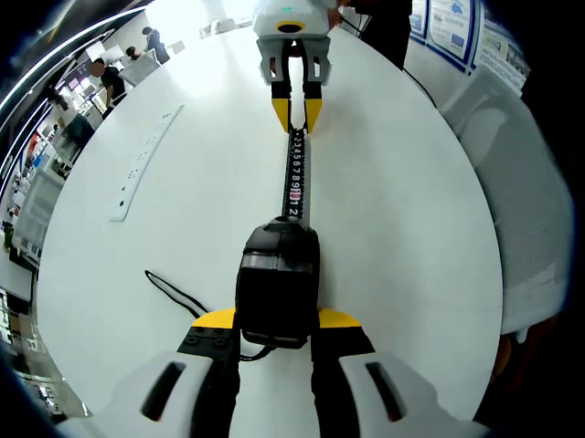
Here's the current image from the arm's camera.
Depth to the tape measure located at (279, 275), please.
3.4 inches
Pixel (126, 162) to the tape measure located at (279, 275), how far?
15.9 inches
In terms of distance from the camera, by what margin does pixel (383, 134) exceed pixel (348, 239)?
2.2 inches
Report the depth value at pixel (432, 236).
6.6 inches
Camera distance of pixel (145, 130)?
12.7 inches
